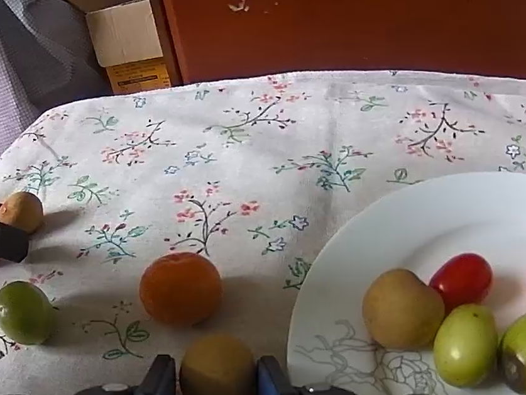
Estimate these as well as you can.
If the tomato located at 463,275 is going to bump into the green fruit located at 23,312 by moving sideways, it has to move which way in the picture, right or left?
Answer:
Left
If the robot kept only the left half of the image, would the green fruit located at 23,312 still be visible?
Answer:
Yes
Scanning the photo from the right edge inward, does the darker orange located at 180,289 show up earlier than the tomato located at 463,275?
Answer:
No
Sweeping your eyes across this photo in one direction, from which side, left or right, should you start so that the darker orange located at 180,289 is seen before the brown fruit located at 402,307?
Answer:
Left
